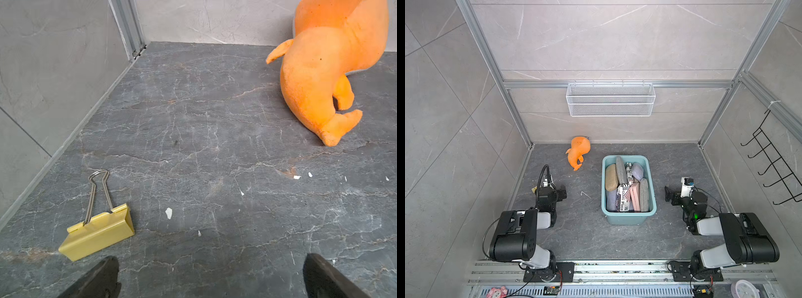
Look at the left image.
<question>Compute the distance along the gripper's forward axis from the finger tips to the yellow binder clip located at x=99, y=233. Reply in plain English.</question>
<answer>Measured along the approach axis, the fingertips are short of the yellow binder clip located at x=99, y=233 by 50 millimetres.</answer>
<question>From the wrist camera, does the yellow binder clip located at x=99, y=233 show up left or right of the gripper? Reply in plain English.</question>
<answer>To center on the yellow binder clip located at x=99, y=233, the arm must translate left.</answer>
